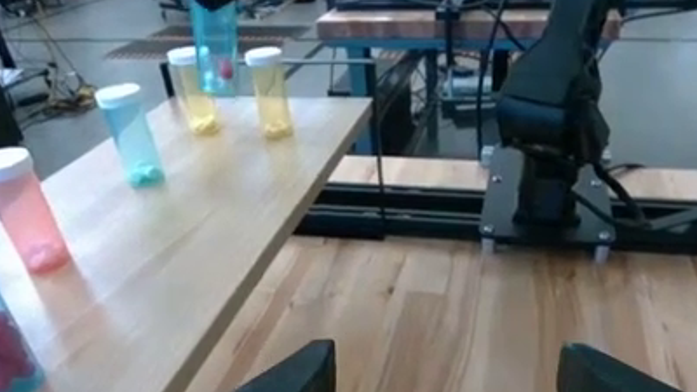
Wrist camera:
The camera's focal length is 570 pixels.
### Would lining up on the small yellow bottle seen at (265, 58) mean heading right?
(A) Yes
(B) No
(B) No

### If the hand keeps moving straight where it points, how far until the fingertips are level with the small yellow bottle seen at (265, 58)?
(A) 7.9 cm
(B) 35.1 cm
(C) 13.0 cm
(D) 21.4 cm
(B) 35.1 cm

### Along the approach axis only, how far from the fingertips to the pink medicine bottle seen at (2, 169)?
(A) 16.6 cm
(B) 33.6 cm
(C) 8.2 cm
(A) 16.6 cm

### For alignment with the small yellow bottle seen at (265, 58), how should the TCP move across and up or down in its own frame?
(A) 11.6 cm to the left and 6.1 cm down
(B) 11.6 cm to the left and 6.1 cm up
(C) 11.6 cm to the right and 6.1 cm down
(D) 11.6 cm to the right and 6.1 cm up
(B) 11.6 cm to the left and 6.1 cm up

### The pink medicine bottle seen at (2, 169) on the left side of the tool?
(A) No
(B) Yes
(B) Yes

